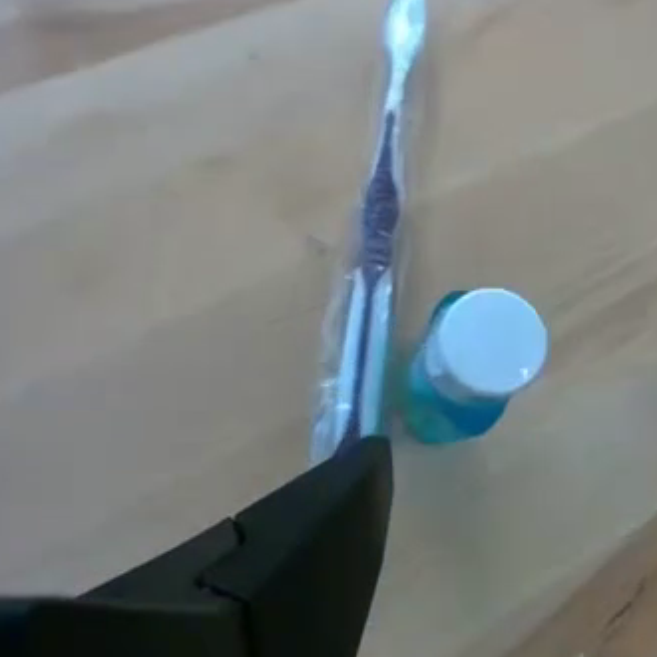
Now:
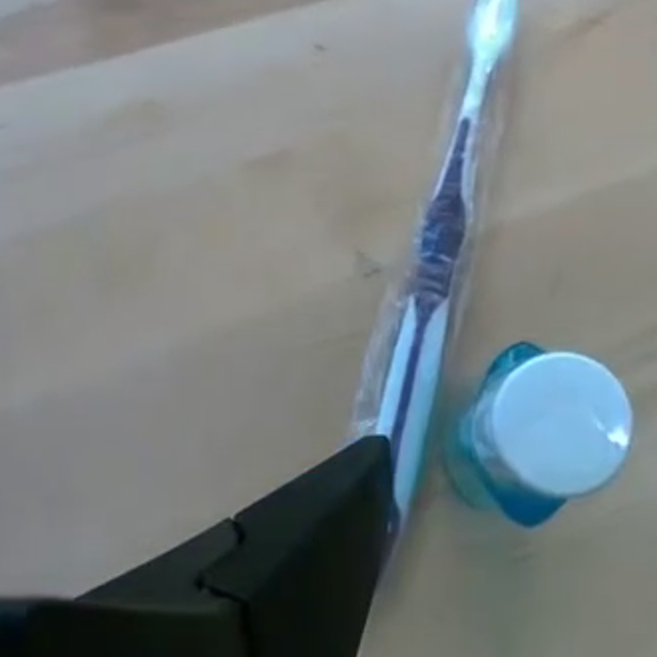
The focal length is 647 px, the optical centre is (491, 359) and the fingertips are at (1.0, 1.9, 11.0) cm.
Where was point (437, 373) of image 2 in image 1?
[387, 331]
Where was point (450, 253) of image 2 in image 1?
[389, 229]
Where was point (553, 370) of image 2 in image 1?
[482, 303]
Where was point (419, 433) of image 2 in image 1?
[376, 384]
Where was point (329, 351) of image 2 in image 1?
[288, 323]
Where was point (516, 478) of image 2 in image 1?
[463, 387]
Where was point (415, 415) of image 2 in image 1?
[372, 369]
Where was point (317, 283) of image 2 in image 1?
[271, 268]
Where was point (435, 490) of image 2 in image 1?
[395, 432]
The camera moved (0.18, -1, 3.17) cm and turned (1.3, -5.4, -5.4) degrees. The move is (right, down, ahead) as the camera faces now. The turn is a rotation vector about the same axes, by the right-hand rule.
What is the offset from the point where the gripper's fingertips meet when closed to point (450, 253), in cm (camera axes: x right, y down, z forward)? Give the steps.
Match in image 1: (389, 229)
Lens distortion: small, but the shift is too small to rely on once the turn is undone
Estimated depth ~ 18.8 cm
Right of the camera = (x - centre x) * depth / focal length = (450 - 491) * 18.8 / 647 = -1.2 cm
Down from the camera = (y - centre y) * depth / focal length = (253 - 359) * 18.8 / 647 = -3.1 cm
From the fingertips = (right, down, depth) - fingertips = (-1.2, -3.1, 18.8) - (1.0, 1.9, 11.0) = (-2.2, -5.0, 7.8) cm
Between the fingers? no
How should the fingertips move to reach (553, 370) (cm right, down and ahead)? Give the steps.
Match in image 1: (482, 303)
Lens distortion: small
Without the rotation = (482, 303) rotated by (-1.3, 5.4, 5.4) degrees = (548, 320)
Disparity in y = 320 - 370 = -50 px
Pixels from centre = 320 - 359 = -39 px
Depth = (focal length * move down - pixels from centre * move ahead) / disparity = (647 * (-1) - (-39) * 3.17) / (-50) = (-647 - (-123.63)) / (-50) = -523.37 / (-50) = 10.5 cm
Right of the camera = (x - centre x) * depth / focal length = (553 - 491) * 10.5 / 647 = 1.0 cm
Down from the camera = (y - centre y) * depth / focal length = (370 - 359) * 10.5 / 647 = 0.2 cm
From the fingertips = (right, down, depth) - fingertips = (1.0, 0.2, 10.5) - (1.0, 1.9, 11.0) = (0.0, -1.7, -0.5) cm
Between the fingers? maybe
